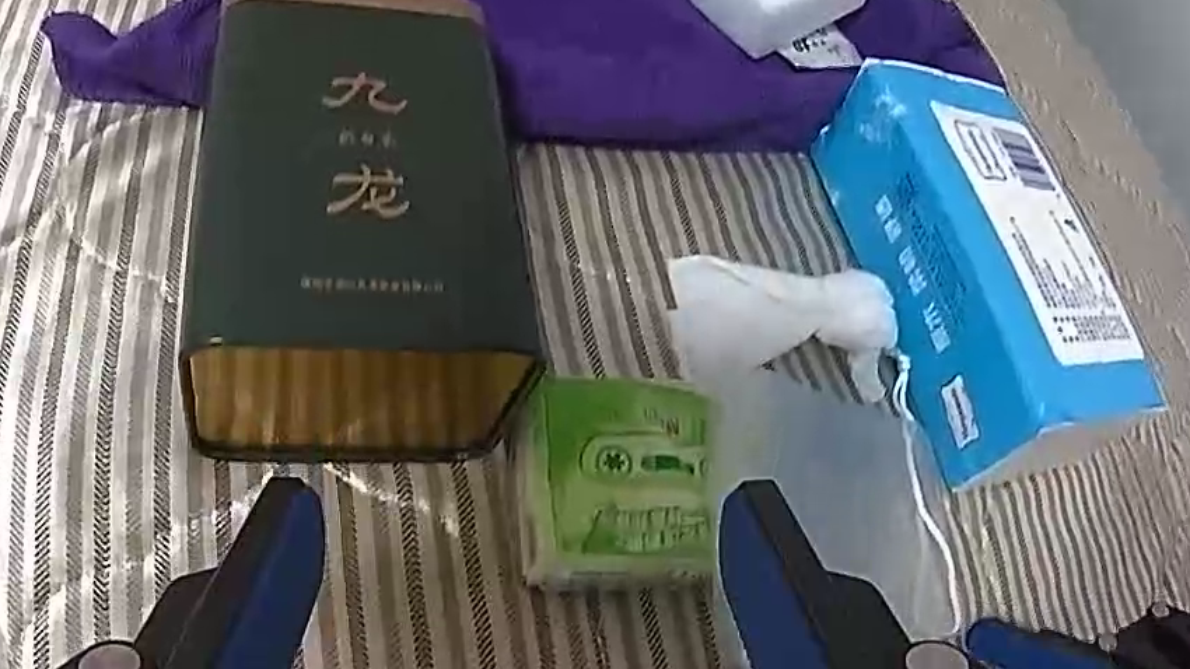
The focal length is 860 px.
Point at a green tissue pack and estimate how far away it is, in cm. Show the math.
Location: (622, 483)
Edge pixels: (614, 377), (614, 589)
Span in pixels = 589 - 377 = 212 px
Actual span ≈ 5.6 cm
Distance from the camera = focal length · actual span / span in pixels = 860 · 5.6 / 212 = 22.7 cm
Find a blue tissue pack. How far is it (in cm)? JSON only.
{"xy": [986, 259], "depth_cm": 25.8}
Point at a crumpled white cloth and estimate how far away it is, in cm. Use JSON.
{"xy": [762, 308], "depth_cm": 28.2}
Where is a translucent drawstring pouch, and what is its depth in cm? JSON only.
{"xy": [832, 469], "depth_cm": 26.5}
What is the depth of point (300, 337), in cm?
16.9
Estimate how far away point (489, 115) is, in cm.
22.0
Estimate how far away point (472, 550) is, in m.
0.218
